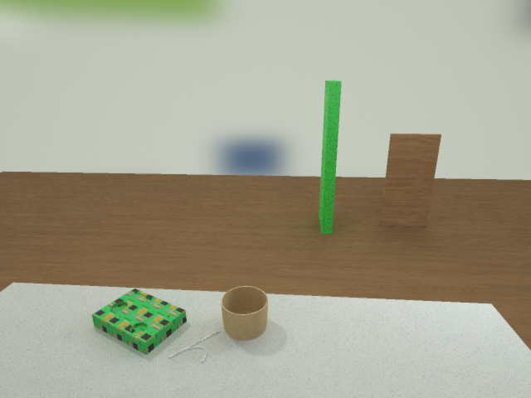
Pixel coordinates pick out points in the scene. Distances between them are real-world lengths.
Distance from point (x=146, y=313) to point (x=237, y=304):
26 centimeters
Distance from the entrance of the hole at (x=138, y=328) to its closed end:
1 centimeter
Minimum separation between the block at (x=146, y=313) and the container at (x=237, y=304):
11 centimeters
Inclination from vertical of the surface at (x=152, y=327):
89 degrees
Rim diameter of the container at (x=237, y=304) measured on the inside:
12 centimeters
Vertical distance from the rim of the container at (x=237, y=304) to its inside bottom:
8 centimeters
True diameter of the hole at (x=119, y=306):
5 centimeters
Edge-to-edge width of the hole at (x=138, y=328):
4 centimeters
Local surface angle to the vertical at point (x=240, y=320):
1 degree
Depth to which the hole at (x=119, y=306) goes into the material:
1 centimeter
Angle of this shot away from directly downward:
70 degrees
